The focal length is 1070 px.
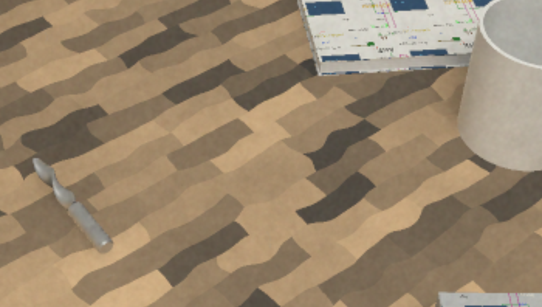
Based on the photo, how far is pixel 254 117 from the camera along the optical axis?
0.777 meters

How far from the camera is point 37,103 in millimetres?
778

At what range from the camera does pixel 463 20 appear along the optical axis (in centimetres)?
85.1

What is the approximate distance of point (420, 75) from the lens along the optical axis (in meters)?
0.821
